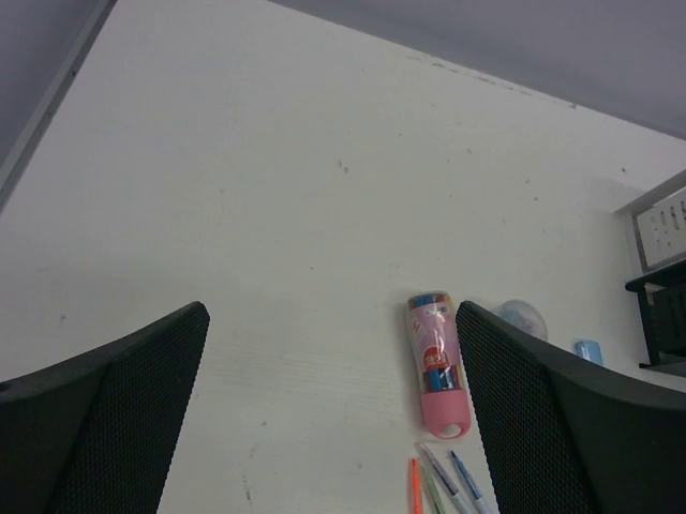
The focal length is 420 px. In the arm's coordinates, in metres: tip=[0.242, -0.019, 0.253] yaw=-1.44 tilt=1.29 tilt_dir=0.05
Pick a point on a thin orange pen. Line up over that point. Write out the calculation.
Thin orange pen: pixel (413, 463)
Going straight down, the gripper lands at: (266, 405)
Offset right in the image ≈ 0.136 m
Offset up in the image ≈ -0.047 m
Image right, in the arm's axes = (cos(yaw), sin(yaw)) = (cos(-1.44), sin(-1.44)) = (0.130, -0.991)
Image up, in the arm's axes = (-sin(yaw), cos(yaw)) = (0.991, 0.130)
Move = offset right × image right + offset up × image up = 0.136 × (0.130, -0.991) + (-0.047) × (0.991, 0.130) = (-0.029, -0.141) m
Target = tip + move = (0.242, -0.019) + (-0.029, -0.141) = (0.213, -0.160) m
Distance to move = √((-0.029)² + (-0.141)²) = 0.144 m
Lined up before moving (within 0.02 m)? 0.144 ≥ 0.02, so no
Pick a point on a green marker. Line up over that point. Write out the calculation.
Green marker: pixel (430, 486)
Going straight down, the gripper lands at: (266, 405)
Offset right in the image ≈ 0.152 m
Offset up in the image ≈ -0.066 m
Image right, in the arm's axes = (cos(yaw), sin(yaw)) = (cos(-1.44), sin(-1.44)) = (0.130, -0.991)
Image up, in the arm's axes = (-sin(yaw), cos(yaw)) = (0.991, 0.130)
Move = offset right × image right + offset up × image up = 0.152 × (0.130, -0.991) + (-0.066) × (0.991, 0.130) = (-0.046, -0.159) m
Target = tip + move = (0.242, -0.019) + (-0.046, -0.159) = (0.196, -0.178) m
Distance to move = √((-0.046)² + (-0.159)²) = 0.166 m
Lined up before moving (within 0.02 m)? 0.166 ≥ 0.02, so no
